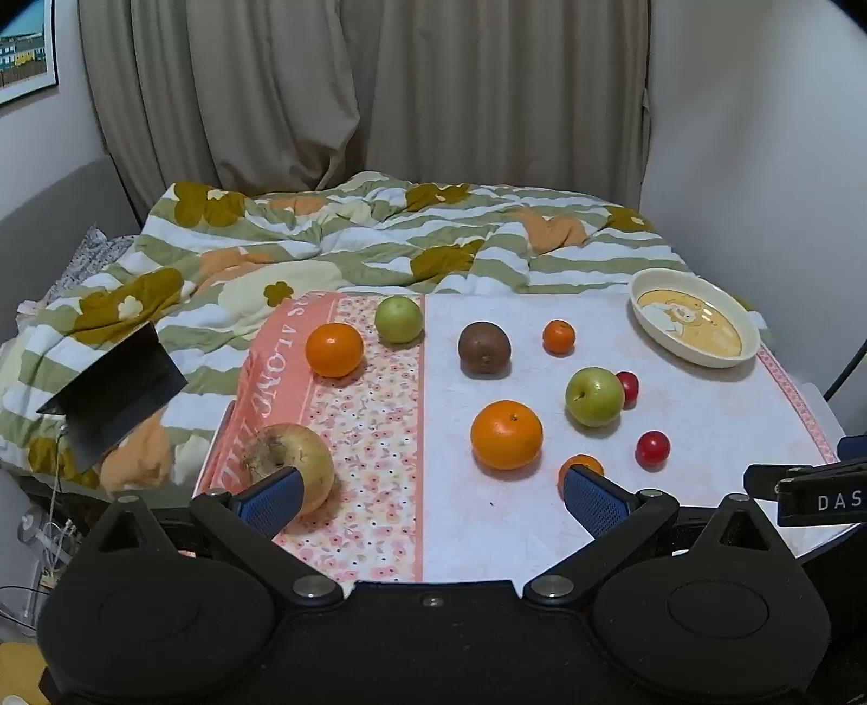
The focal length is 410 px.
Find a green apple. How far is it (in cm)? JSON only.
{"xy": [594, 390], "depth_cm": 33.2}
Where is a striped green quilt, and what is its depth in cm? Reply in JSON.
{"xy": [212, 260], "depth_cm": 89.8}
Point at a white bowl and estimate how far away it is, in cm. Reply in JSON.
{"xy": [648, 280], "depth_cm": 50.6}
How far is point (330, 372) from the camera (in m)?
0.391
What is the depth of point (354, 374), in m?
0.411
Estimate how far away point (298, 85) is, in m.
1.045
